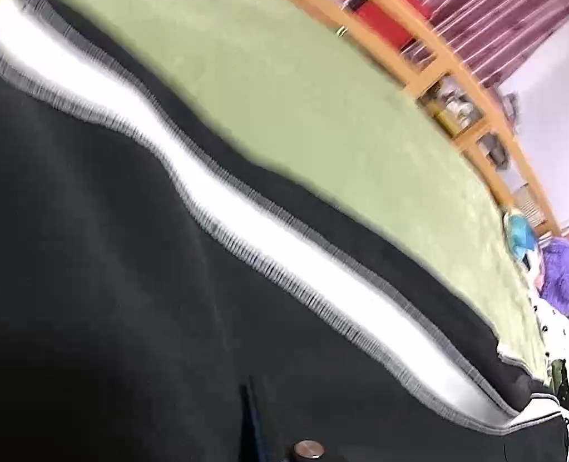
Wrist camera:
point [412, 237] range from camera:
40.0 cm
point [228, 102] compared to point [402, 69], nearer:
Point [228, 102]
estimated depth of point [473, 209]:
85.5 cm
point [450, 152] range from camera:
104.5 cm
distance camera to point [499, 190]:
125.4 cm
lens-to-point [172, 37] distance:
32.7 cm
